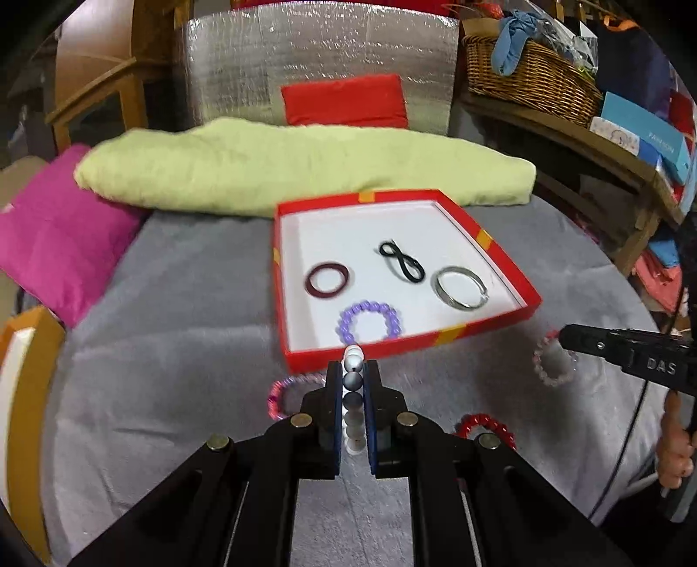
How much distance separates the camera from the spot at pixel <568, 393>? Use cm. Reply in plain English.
18.3 centimetres.
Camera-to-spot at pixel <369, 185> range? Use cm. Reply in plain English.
Close to 40.0 centimetres.
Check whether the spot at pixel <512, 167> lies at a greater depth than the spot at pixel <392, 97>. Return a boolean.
False
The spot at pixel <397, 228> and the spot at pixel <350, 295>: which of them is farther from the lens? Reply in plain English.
The farther one is the spot at pixel <397, 228>.
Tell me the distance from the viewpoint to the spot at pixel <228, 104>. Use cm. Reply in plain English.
Somewhere near 68.2 centimetres.
